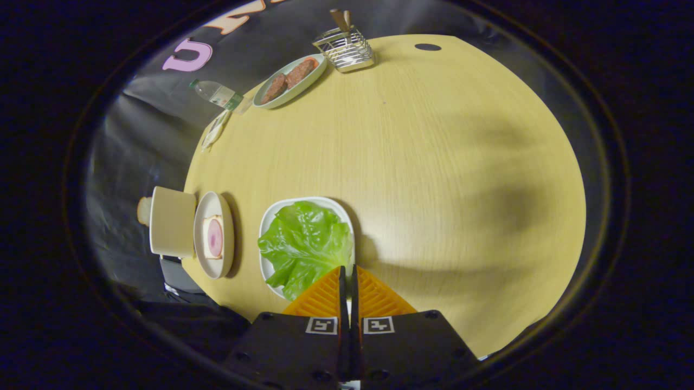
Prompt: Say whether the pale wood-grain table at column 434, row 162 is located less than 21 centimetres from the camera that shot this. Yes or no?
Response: yes

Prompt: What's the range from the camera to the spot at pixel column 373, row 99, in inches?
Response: 8.6

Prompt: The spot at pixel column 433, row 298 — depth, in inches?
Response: 5.5

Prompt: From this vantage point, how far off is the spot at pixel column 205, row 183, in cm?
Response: 40.7

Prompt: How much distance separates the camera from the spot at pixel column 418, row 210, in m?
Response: 0.168

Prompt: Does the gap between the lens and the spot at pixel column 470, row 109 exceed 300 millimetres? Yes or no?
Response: no

